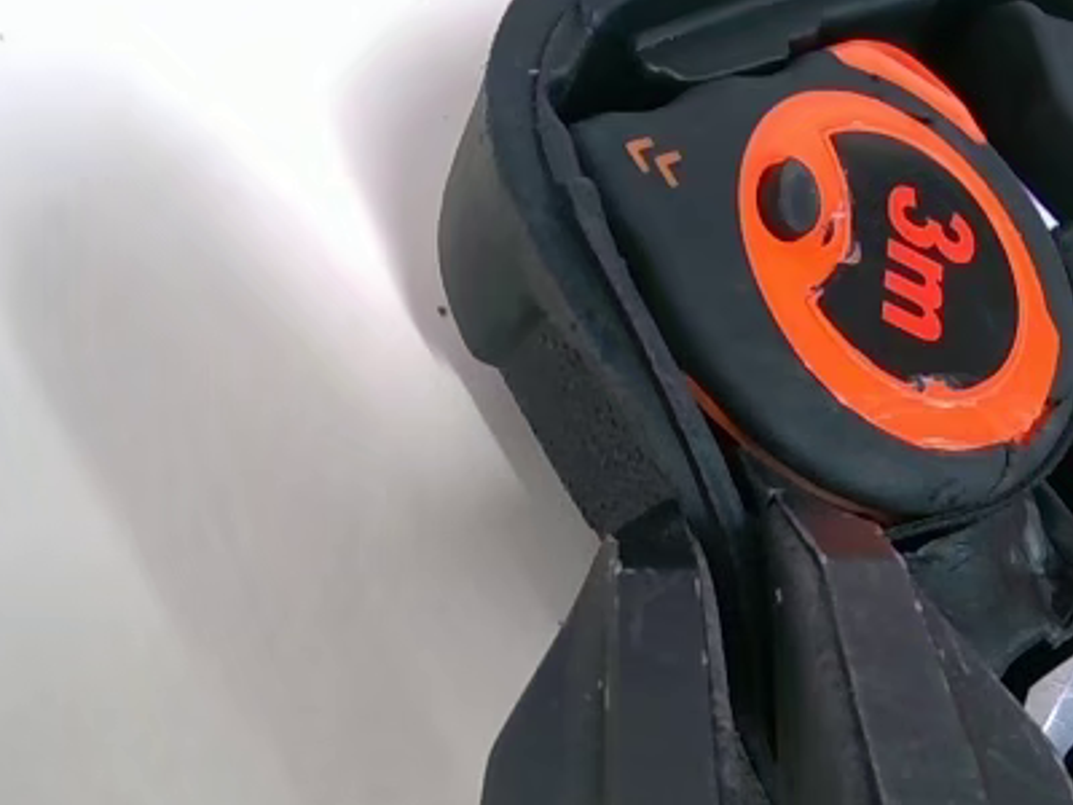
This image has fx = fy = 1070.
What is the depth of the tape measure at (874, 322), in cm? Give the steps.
Real size ≈ 5.1 cm
Edges: (753, 78), (970, 513)
Size in pixels = √((970 − 753)² + (513 − 78)²) = 486 px
Distance = focal length × real size ÷ size in pixels = 1070 × 5.1 ÷ 486 = 11.2 cm
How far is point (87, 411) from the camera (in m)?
0.106
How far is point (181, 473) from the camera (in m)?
0.109
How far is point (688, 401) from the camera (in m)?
0.095
